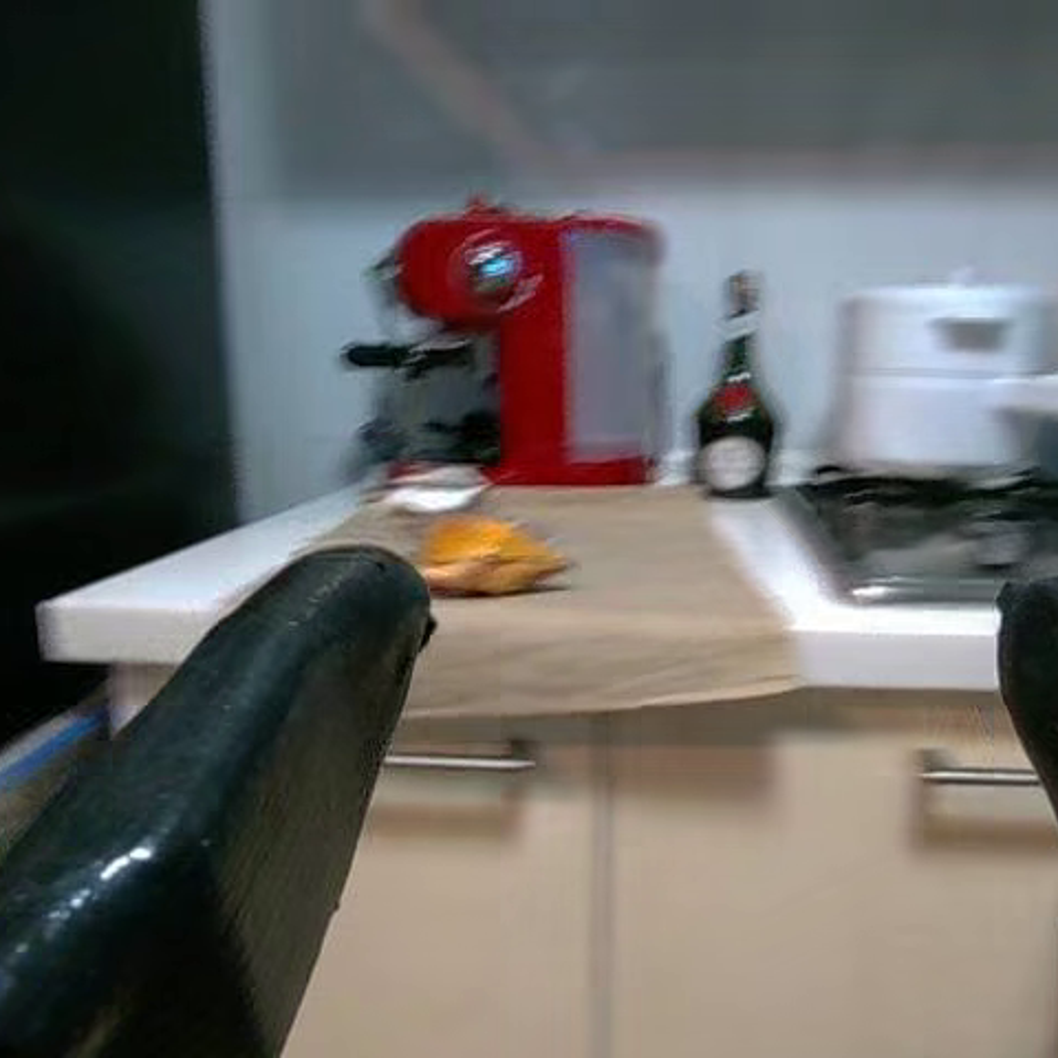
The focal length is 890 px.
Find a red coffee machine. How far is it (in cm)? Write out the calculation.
Position in the image: (545, 296)
Edges: (504, 210), (504, 481)
Apparent size = 481 - 210 = 271 px
Real size ~ 24.8 cm
Distance from the camera = focal length * real size / apparent size = 890 * 24.8 / 271 = 81.4 cm
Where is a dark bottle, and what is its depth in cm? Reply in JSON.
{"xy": [737, 424], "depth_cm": 91.5}
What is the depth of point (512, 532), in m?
0.55
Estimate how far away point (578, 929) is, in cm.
54.4
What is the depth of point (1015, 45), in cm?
91.4
